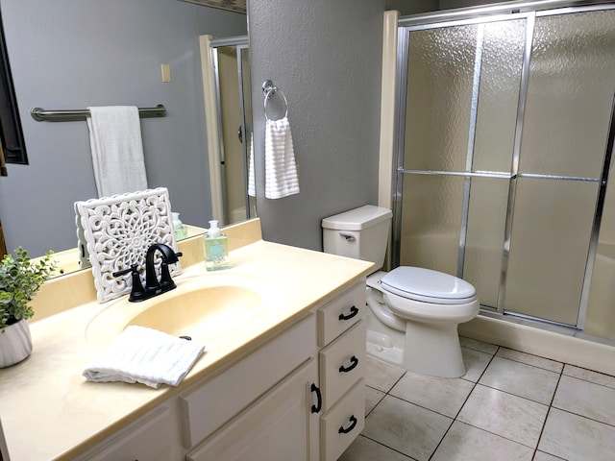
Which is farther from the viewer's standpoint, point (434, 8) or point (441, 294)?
point (434, 8)

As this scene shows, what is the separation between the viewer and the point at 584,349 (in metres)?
2.29

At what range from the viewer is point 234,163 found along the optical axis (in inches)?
66.9

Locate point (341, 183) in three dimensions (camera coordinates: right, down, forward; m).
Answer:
(0.18, -0.25, 2.33)

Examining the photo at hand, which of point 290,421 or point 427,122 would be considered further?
point 427,122

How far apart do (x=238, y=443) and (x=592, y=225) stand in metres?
2.15

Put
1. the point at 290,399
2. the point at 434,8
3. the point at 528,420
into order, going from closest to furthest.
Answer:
the point at 290,399, the point at 528,420, the point at 434,8

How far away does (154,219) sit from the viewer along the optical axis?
1.35 m

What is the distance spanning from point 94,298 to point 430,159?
2.10 metres

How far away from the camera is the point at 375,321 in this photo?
248cm

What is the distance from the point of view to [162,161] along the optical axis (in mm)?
1397

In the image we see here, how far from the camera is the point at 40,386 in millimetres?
863

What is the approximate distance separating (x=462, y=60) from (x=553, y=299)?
1.47 meters

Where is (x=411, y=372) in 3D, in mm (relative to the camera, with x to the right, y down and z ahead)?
(550, 748, 2312)

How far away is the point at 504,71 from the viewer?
2.39 meters

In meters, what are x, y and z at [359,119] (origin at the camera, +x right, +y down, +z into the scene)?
(0.29, -0.62, 2.43)

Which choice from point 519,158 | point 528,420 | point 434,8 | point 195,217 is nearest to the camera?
point 195,217

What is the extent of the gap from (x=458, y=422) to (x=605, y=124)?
1631 millimetres

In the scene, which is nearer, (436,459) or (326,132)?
(436,459)

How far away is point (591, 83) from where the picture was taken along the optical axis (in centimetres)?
222

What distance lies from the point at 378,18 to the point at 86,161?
74.5 inches

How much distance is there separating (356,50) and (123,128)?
1453mm

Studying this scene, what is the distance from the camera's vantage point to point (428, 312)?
6.97 ft
